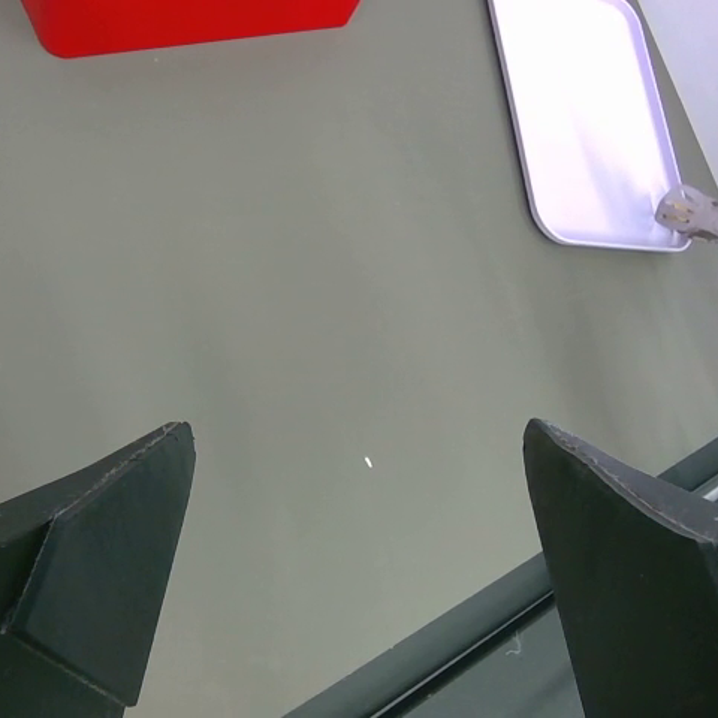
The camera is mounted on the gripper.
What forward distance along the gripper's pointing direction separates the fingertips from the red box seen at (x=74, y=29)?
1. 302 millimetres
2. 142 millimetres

1

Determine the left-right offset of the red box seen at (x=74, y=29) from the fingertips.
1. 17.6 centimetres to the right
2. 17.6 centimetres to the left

2

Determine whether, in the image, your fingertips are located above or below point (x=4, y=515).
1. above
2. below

1

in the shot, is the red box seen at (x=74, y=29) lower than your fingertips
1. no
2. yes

1

